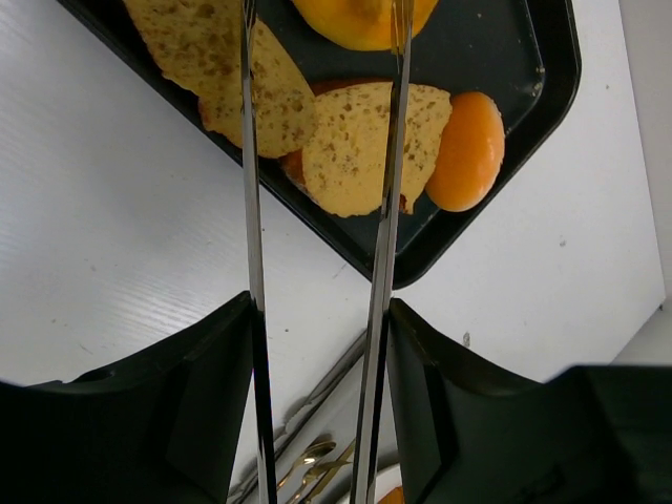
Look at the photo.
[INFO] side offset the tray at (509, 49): 13.5 centimetres right.
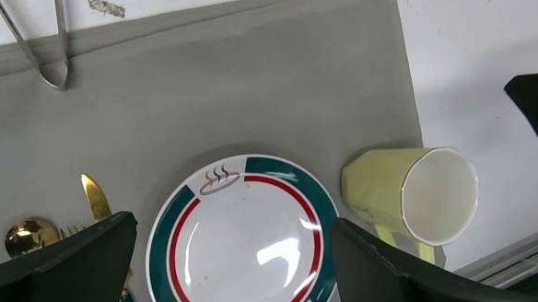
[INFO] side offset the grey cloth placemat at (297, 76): 5.6 centimetres right.
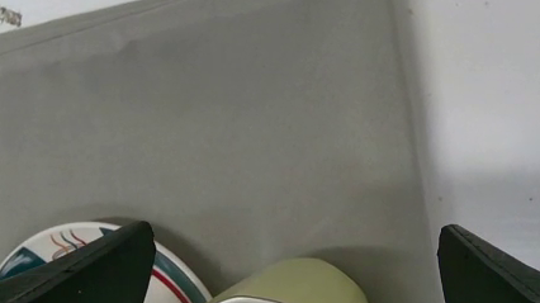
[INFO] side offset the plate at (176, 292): 8.0 centimetres left.
